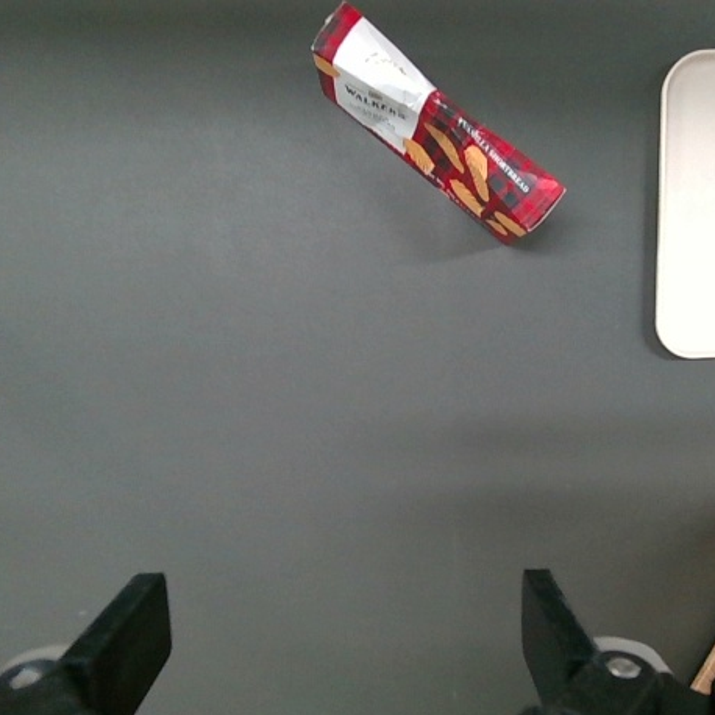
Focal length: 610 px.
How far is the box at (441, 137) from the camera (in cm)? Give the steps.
Actual size ≈ 21.4 cm
Endpoints: (319, 33), (540, 222)
Size in the image = √((540 − 319)² + (222 − 33)²) = 291 px
Distance = focal length × actual size ÷ size in the image = 610 × 21.4 ÷ 291 = 44.9 cm
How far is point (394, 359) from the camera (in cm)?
56.7
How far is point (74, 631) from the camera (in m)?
0.611
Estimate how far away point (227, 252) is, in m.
0.555
